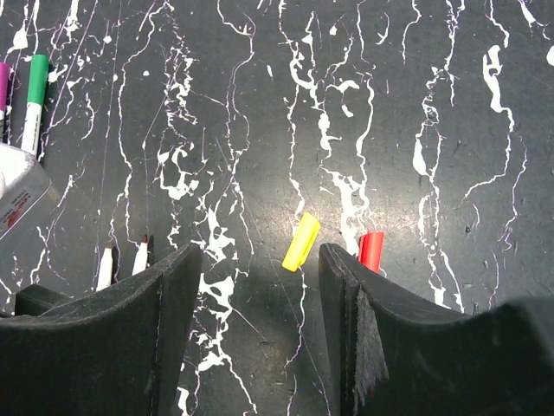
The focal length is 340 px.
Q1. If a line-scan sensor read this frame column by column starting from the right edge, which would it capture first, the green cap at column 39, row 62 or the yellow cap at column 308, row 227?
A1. the yellow cap

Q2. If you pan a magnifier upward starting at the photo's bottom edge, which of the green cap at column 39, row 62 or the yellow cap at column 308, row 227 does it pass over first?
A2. the yellow cap

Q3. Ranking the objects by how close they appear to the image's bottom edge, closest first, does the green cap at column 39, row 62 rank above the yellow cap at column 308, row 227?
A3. no

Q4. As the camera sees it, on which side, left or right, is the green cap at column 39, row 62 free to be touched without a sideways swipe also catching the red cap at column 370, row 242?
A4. left

